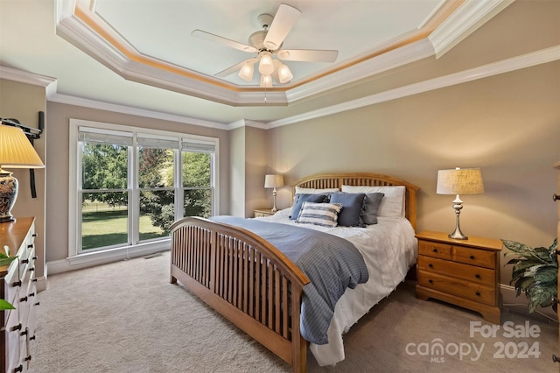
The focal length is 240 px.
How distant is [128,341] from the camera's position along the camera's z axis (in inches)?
78.7

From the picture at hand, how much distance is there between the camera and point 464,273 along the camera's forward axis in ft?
7.71

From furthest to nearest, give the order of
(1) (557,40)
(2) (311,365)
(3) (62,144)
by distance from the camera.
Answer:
(3) (62,144) > (1) (557,40) > (2) (311,365)

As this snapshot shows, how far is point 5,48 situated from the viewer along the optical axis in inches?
89.9

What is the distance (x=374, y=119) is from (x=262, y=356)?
10.7 ft

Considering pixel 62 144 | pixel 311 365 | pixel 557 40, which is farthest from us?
pixel 62 144

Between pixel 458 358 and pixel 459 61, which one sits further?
pixel 459 61

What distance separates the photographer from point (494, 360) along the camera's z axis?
1779 mm

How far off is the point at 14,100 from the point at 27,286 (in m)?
2.50

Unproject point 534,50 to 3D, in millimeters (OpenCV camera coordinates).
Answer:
(2390, -1279, 2303)

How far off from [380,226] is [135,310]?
270 centimetres

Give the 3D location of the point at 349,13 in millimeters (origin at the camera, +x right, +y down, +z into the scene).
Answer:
(609, -1513, 2145)

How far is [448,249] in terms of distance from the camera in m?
2.45

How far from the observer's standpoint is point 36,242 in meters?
2.92

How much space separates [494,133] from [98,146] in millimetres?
5366

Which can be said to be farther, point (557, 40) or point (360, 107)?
point (360, 107)

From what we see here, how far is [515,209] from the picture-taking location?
2520mm

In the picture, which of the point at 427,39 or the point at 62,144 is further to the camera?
the point at 62,144

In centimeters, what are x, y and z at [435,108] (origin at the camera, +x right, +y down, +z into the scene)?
(194, -98, 305)

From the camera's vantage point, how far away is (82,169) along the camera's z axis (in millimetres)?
3768

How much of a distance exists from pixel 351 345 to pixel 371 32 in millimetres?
2808

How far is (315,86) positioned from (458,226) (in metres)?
2.47

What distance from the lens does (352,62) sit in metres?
2.94
